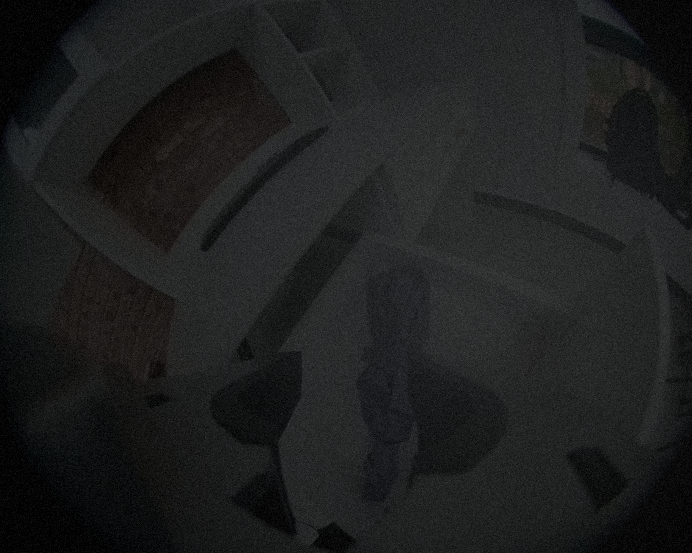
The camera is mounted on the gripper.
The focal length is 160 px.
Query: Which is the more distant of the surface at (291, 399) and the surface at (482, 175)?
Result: surface at (482, 175)
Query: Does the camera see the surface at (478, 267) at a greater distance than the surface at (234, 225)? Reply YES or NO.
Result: NO
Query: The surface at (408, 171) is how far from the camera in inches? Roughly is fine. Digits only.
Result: 7
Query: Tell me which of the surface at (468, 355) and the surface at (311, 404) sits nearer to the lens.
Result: surface at (468, 355)
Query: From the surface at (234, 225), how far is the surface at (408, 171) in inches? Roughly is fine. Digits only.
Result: 13
